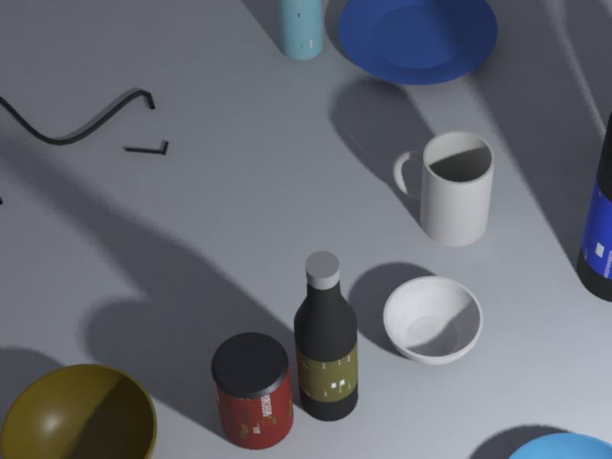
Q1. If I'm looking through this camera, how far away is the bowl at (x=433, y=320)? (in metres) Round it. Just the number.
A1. 1.4

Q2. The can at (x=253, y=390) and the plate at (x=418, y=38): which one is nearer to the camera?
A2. can

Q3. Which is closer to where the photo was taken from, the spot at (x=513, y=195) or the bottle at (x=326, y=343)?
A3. bottle at (x=326, y=343)

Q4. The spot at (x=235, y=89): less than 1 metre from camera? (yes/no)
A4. no

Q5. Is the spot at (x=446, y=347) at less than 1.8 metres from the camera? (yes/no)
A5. yes

